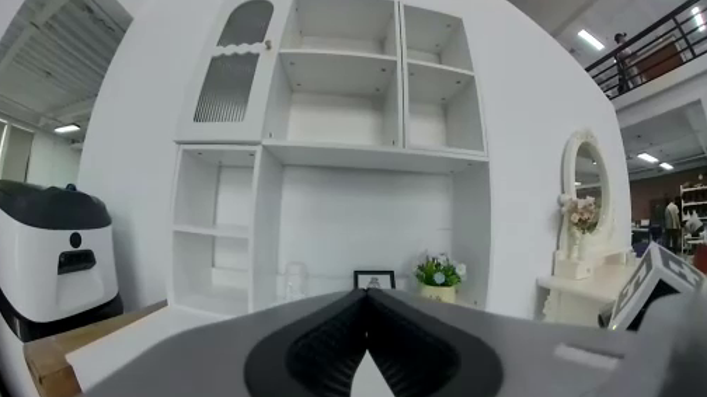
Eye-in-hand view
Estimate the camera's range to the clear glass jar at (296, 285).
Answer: 647 millimetres.
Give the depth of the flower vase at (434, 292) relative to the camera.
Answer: 635 millimetres.
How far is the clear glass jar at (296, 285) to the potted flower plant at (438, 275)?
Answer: 460 millimetres.
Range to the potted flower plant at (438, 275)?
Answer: 613 millimetres.
